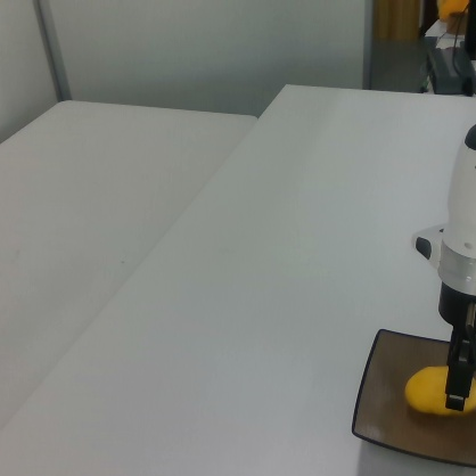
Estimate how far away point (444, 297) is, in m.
0.79
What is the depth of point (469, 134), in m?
0.70
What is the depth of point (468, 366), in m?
0.78
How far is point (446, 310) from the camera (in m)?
0.79
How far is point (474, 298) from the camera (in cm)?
78.6
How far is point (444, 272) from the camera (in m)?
0.77
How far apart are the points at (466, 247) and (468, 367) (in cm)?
14.2
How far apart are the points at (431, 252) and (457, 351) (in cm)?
11.9
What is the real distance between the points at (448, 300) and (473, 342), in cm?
5.7
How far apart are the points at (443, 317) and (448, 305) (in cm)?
2.0
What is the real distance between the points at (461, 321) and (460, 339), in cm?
2.5
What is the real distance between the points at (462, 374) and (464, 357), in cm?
1.9
